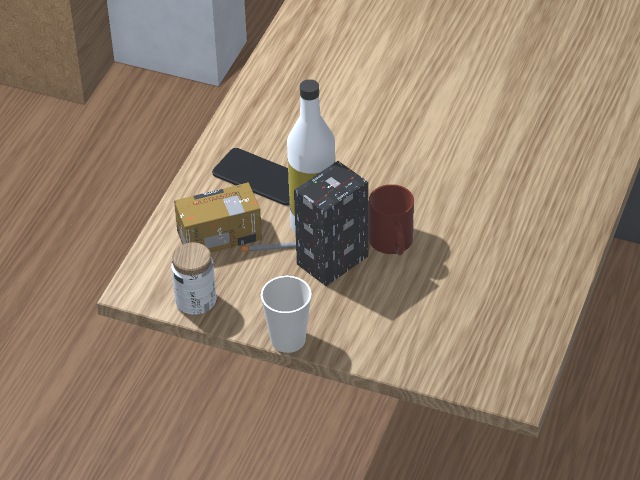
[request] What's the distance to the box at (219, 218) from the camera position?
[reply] 3.00 m
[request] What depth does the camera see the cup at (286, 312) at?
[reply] 2.82 m
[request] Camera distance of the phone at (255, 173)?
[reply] 3.17 m
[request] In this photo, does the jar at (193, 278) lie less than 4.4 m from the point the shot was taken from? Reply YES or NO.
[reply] YES
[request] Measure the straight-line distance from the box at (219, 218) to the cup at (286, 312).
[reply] 0.26 m
